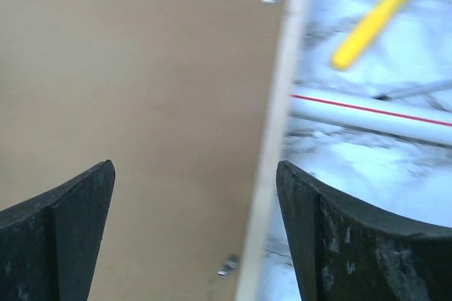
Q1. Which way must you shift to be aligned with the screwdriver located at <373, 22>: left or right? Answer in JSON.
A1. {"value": "right"}

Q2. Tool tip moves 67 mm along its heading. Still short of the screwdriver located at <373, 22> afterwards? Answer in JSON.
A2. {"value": true}

